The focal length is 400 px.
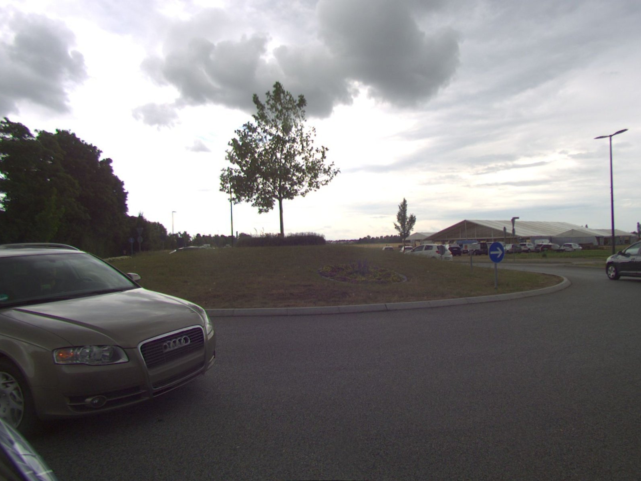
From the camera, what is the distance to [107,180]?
48.2 metres

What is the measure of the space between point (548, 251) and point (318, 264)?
43211 mm

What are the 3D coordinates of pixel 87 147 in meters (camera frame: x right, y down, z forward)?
(-26.51, -10.34, 46.19)

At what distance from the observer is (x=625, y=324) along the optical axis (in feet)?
21.7

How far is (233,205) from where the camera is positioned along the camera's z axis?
18910mm

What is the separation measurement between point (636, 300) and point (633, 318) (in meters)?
2.69

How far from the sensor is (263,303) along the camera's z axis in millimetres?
8767

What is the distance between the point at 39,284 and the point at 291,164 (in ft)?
42.4

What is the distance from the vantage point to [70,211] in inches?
1390

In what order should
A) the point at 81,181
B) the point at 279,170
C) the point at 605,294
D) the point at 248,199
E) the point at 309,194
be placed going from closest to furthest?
the point at 605,294 → the point at 279,170 → the point at 248,199 → the point at 309,194 → the point at 81,181

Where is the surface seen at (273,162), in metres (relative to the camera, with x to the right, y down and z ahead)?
(-2.25, -3.67, 19.43)

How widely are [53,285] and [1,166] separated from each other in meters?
39.7

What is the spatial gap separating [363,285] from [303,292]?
5.86ft

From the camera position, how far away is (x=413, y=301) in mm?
8855

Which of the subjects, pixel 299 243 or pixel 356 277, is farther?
pixel 299 243

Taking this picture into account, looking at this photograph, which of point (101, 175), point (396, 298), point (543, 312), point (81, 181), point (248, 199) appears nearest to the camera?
point (543, 312)

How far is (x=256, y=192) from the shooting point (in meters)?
19.2

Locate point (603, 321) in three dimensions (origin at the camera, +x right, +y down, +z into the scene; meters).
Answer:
(4.90, 1.36, 6.82)

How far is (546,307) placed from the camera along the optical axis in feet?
26.9

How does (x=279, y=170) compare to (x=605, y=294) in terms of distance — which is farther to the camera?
(x=279, y=170)

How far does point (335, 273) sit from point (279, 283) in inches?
84.7

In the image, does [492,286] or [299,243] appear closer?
[492,286]

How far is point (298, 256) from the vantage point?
47.3 ft
